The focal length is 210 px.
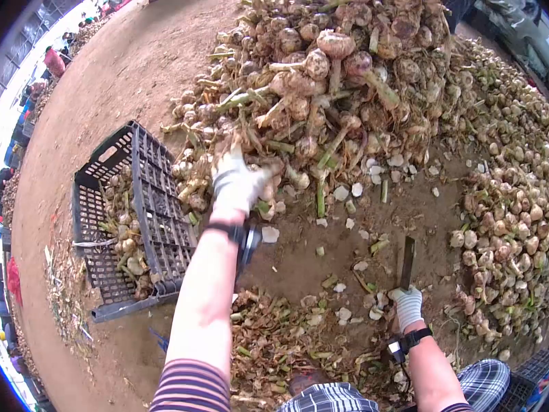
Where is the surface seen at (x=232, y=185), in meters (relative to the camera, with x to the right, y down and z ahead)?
(-0.072, -0.035, 0.355)

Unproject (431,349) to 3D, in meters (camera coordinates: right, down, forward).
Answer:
(0.295, 0.274, 0.247)

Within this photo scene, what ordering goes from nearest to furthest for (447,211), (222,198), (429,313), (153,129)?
(222,198), (429,313), (447,211), (153,129)

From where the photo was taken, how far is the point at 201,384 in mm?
150

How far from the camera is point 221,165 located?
384 mm

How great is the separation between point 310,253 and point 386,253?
19.5 centimetres

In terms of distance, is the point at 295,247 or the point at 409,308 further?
the point at 295,247

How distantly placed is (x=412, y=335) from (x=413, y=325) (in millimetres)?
26

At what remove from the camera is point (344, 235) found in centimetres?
49.5

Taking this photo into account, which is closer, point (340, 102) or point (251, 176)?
point (251, 176)

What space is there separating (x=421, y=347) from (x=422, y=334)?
3.5 cm

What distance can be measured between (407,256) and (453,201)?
25.7 cm

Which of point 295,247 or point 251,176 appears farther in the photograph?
point 295,247

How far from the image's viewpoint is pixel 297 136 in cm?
43.2

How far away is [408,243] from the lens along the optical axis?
0.417m

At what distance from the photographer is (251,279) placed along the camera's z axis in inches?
19.90

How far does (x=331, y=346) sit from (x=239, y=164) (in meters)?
0.482

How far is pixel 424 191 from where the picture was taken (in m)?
0.482

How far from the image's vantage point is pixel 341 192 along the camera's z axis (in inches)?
19.71

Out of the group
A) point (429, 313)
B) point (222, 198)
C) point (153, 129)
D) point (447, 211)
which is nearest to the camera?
point (222, 198)

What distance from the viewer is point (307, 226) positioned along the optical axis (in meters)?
0.513

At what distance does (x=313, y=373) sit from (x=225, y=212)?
459 millimetres

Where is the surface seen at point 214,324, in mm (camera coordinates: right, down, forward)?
(-82, 157, 244)
